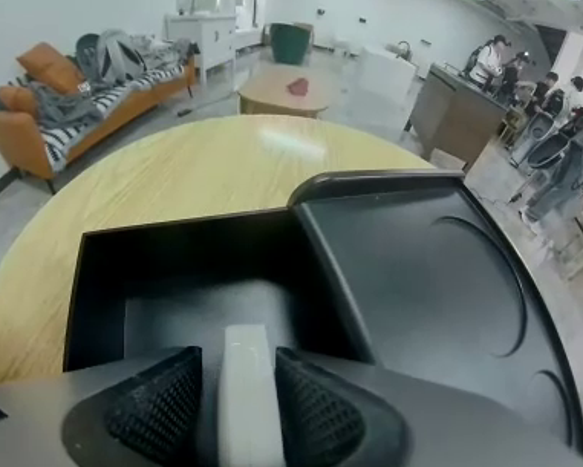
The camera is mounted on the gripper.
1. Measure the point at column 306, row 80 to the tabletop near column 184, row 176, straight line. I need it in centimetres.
143 centimeters or so.
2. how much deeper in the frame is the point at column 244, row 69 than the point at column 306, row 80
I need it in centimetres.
187 centimeters behind.
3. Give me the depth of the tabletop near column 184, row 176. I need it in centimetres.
It's 22 centimeters away.
